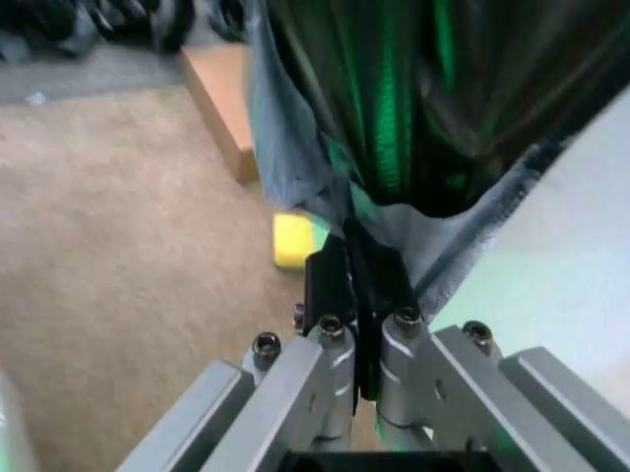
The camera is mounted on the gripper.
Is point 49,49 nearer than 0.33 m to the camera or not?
Nope

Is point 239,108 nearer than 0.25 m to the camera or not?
Nope

